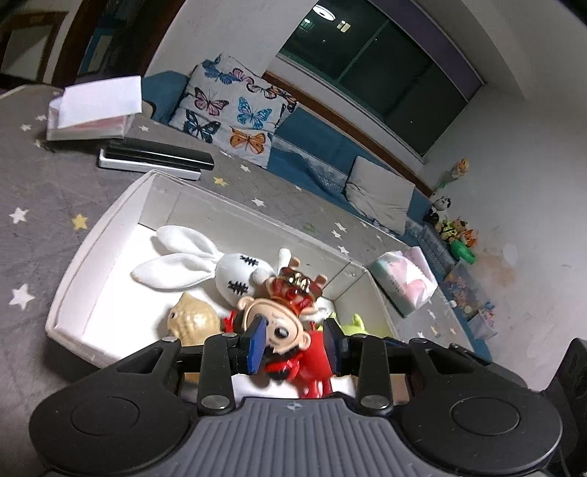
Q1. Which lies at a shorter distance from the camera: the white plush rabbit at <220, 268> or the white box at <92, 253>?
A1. the white box

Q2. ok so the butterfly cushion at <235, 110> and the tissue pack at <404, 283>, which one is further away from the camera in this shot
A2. the butterfly cushion

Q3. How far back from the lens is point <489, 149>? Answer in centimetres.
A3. approximately 213.5 cm

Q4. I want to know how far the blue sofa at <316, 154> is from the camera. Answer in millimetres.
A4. approximately 1964 mm

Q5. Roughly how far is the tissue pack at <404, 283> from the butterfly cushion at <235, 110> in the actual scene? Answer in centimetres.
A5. approximately 141.5 cm

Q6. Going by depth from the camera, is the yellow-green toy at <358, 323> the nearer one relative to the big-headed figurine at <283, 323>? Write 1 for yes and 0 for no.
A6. 0

